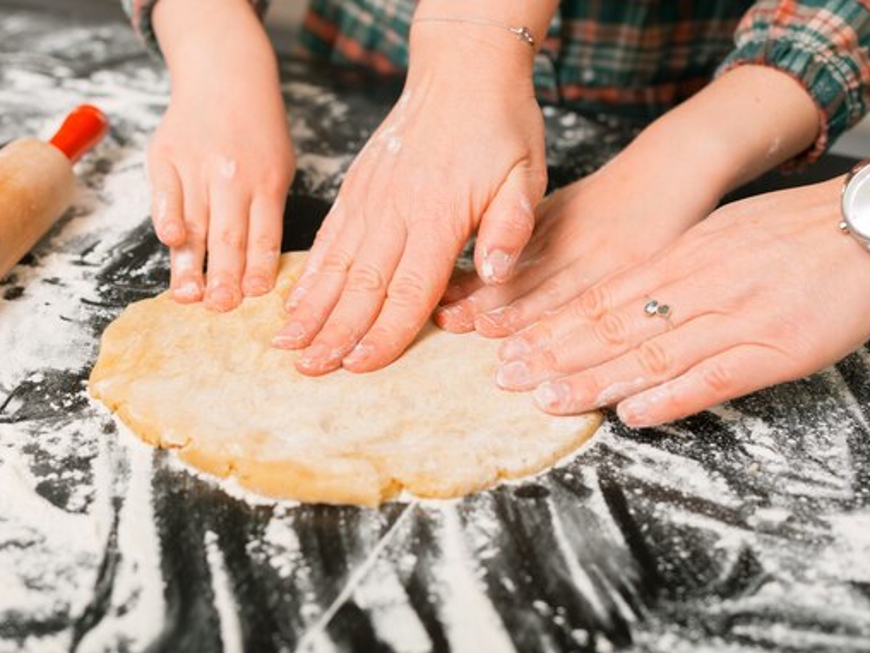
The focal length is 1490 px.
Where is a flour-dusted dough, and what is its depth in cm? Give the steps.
Position in the image: (321, 415)
Endpoints: (95, 367), (581, 443)
Size in pixels = sqrt((581 - 95)^2 + (443 - 367)^2) = 492 px
Real size: about 23.1 cm
Depth = focal length * real size / size in pixels = 1490 * 23.1 / 492 = 70.0 cm
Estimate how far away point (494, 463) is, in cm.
67.6
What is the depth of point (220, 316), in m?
0.760
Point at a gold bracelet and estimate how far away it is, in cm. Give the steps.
Position in the image: (478, 21)
Endpoints: (415, 17), (535, 38)
Size in pixels = sqrt((535 - 415)^2 + (38 - 17)^2) = 122 px
Real size: about 6.4 cm
Depth = focal length * real size / size in pixels = 1490 * 6.4 / 122 = 78.2 cm
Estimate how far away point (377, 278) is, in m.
0.735
